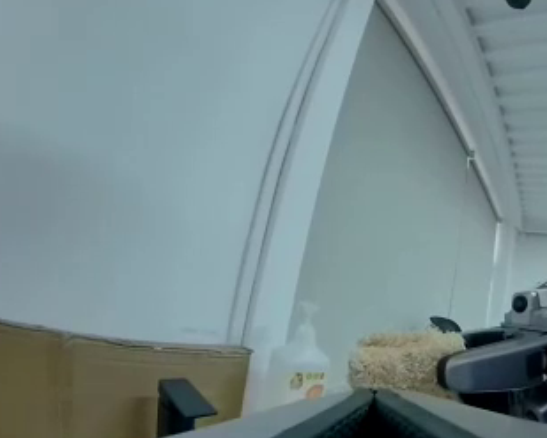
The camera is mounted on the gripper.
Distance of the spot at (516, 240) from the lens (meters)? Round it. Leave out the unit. 3.03
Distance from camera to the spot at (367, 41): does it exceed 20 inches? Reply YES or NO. YES
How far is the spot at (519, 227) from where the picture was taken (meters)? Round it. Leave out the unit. 3.06
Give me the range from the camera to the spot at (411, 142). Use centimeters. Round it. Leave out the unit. 138
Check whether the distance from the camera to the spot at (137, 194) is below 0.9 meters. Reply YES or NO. YES
